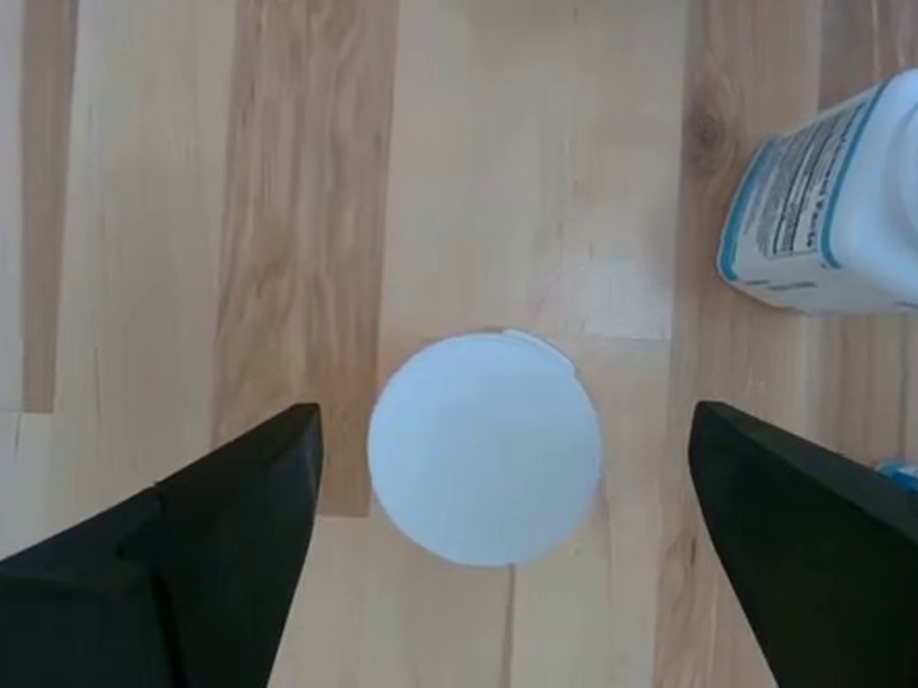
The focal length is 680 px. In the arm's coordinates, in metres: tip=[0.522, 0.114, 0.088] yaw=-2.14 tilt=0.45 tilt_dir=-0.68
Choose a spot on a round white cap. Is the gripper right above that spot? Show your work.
Round white cap: pixel (482, 427)
Where the gripper would land: (500, 425)
Offset right in the image ≈ -0.003 m
Offset up in the image ≈ -0.001 m
Image right, in the arm's axes = (cos(yaw), sin(yaw)) = (cos(-2.14), sin(-2.14)) = (-0.539, -0.842)
Image up, in the arm's axes = (-sin(yaw), cos(yaw)) = (0.842, -0.539)
Move = offset right × image right + offset up × image up = -0.003 × (-0.539, -0.842) + (-0.001) × (0.842, -0.539) = (0.001, 0.003) m
New position = tip + move = (0.522, 0.114) + (0.001, 0.003) = (0.523, 0.117) m
Length of the move = √(0.001² + 0.003²) = 0.003 m
Lined up (within 0.02 m)? 0.003 < 0.02, so yes
